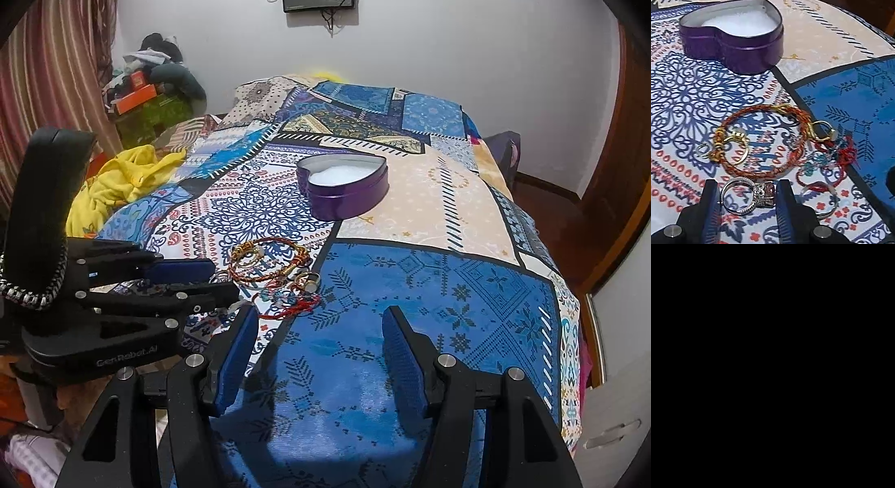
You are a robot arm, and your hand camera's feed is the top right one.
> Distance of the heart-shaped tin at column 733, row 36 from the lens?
172 mm
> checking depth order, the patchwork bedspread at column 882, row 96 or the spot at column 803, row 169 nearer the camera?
the spot at column 803, row 169
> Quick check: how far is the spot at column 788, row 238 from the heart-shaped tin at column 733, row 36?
146 mm
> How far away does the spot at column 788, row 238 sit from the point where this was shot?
82 mm
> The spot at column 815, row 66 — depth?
203 mm
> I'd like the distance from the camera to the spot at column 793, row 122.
165 mm
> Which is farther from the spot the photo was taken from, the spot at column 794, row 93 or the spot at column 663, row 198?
the spot at column 794, row 93
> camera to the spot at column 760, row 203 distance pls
123 mm
